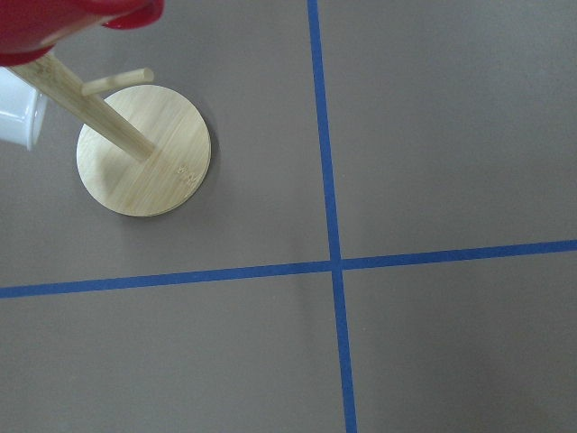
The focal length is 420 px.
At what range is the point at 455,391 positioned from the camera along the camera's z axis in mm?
375

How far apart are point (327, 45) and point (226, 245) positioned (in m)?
0.221

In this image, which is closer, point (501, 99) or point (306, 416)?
point (306, 416)

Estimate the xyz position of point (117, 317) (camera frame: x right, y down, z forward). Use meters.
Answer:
(-0.160, 0.093, 0.392)

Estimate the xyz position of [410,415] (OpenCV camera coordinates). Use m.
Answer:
(0.109, 0.175, 0.374)

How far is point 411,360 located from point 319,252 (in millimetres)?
128

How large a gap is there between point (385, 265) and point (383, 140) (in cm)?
12.0

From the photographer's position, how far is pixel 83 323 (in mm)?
392

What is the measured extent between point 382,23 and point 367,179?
160mm

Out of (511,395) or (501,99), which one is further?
(501,99)

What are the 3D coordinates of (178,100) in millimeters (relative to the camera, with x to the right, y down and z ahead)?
(-106, -113, 400)

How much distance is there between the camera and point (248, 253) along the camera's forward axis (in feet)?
1.296

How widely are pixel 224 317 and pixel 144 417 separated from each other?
0.115m

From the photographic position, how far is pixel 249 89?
41.3cm

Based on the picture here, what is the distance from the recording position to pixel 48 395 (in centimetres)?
38.6

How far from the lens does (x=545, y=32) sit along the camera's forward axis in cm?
41.0

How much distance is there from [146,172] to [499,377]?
1.222 feet

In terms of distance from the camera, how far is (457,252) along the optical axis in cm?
38.9

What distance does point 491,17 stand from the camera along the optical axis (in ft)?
1.358

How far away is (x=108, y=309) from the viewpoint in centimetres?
39.3
